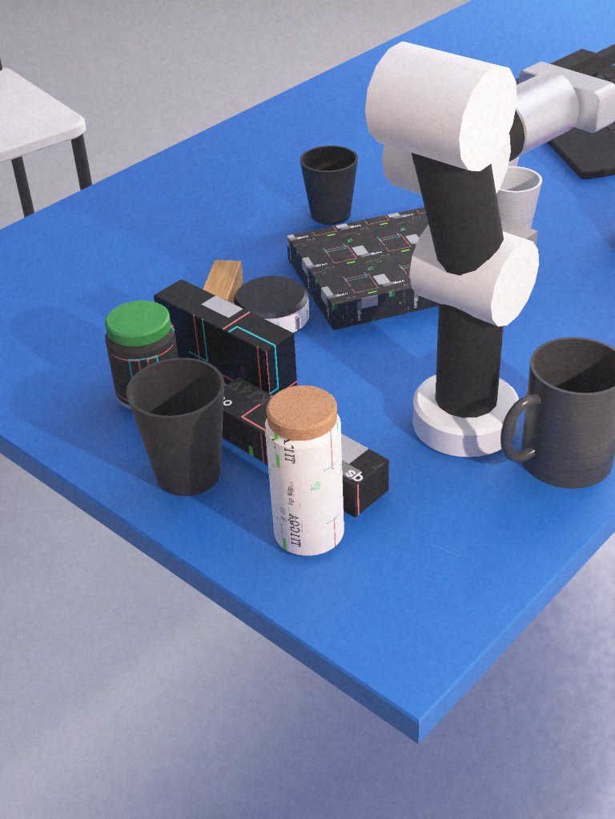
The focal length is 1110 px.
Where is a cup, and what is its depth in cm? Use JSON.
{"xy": [329, 185], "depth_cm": 139.3}
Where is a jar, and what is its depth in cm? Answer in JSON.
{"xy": [137, 341], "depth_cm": 109.2}
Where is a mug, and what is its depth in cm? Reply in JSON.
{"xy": [565, 419], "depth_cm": 98.6}
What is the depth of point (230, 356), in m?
1.132
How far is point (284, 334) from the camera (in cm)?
110.5
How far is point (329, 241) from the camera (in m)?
1.337
